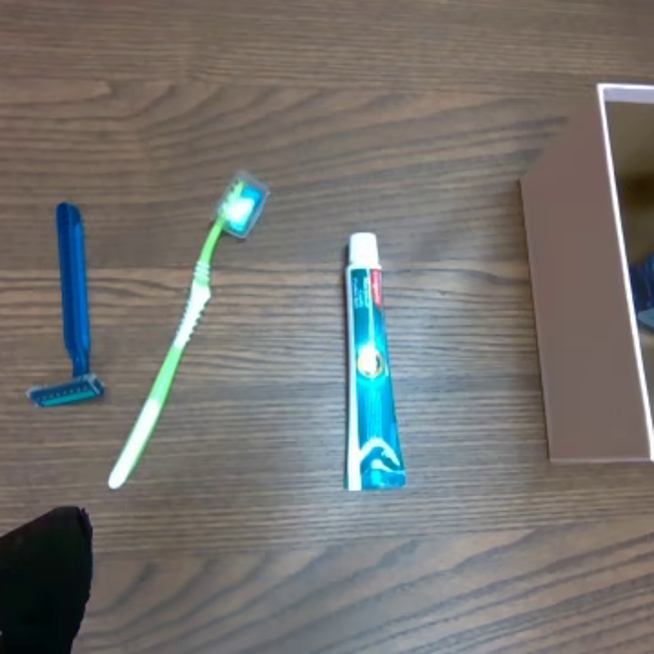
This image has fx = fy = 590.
[request] Should the end effector go left or right so it's aligned with the blue razor?
[reply] Left
[request] Should the end effector go left or right so it's aligned with the green toothbrush?
[reply] Left
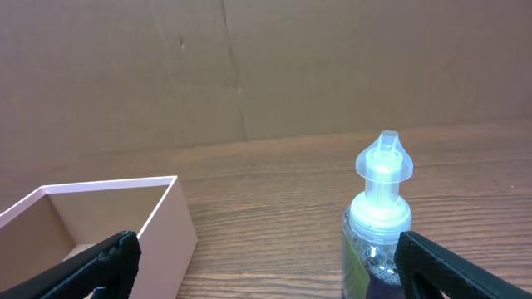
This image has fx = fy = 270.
[request] Should the end effector go left or right so it's aligned with the box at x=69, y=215?
[reply] Left
